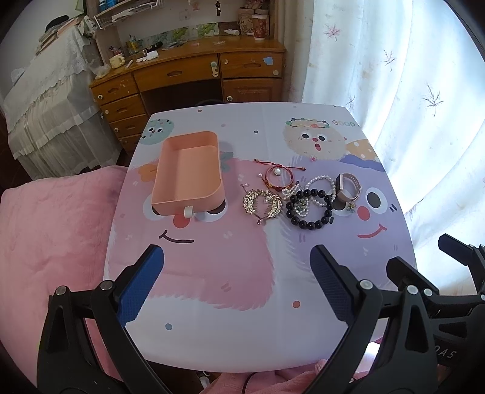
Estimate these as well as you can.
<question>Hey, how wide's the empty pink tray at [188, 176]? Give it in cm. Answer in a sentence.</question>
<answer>The width of the empty pink tray at [188, 176] is 13.9 centimeters.</answer>
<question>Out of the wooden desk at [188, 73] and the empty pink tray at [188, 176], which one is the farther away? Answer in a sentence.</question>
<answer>Measured from the camera, the farther of the wooden desk at [188, 73] and the empty pink tray at [188, 176] is the wooden desk.</answer>
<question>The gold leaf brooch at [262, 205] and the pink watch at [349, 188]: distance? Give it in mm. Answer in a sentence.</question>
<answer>Measured in 3D, the distance from the gold leaf brooch at [262, 205] to the pink watch at [349, 188] is 201 millimeters.</answer>
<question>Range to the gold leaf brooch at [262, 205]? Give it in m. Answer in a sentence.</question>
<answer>From the lens, the gold leaf brooch at [262, 205] is about 0.350 meters away.</answer>
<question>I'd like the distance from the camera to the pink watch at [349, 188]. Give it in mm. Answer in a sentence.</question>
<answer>Looking through the camera, the pink watch at [349, 188] is about 358 millimeters away.</answer>
